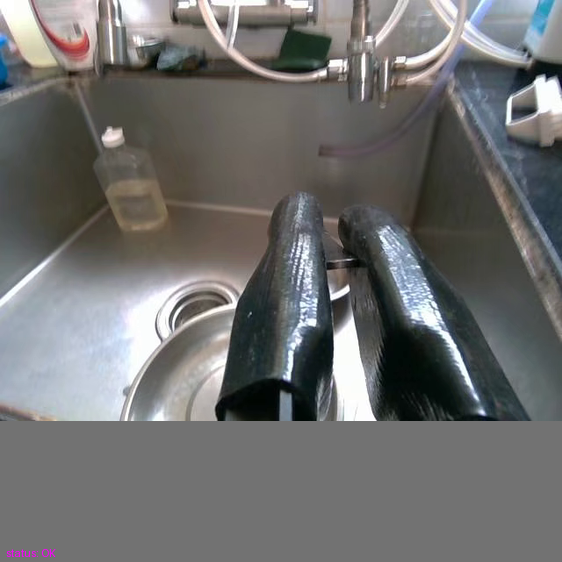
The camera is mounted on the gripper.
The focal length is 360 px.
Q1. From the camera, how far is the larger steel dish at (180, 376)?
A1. ~35.6 centimeters

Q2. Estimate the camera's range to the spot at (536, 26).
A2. ~33.9 centimeters

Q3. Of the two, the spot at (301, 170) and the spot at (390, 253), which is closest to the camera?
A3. The spot at (390, 253)

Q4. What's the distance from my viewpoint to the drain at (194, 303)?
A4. ~45.5 centimeters

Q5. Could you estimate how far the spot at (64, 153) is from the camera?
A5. ~52.1 centimeters

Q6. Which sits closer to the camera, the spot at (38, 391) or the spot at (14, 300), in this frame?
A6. The spot at (38, 391)

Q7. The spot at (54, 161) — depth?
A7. ~50.5 centimeters

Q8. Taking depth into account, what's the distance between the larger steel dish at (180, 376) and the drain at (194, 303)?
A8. ~11.0 centimeters

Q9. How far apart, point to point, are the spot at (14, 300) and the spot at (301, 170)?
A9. ~42.8 centimeters

